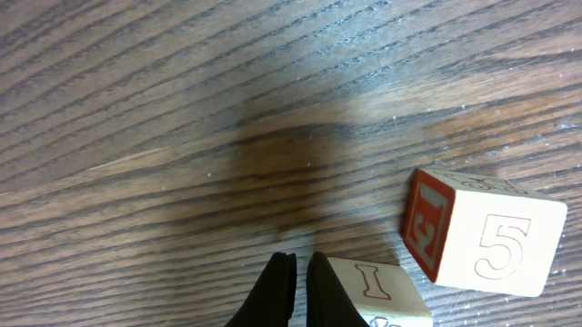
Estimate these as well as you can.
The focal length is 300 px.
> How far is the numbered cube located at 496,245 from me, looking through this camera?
8.1 centimetres
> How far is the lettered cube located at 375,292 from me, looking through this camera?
9.5 centimetres
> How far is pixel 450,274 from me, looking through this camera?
8.3 centimetres
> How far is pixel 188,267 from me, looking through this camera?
11.9 centimetres
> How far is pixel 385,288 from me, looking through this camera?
9.8 centimetres
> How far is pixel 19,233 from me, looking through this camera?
12.0 centimetres
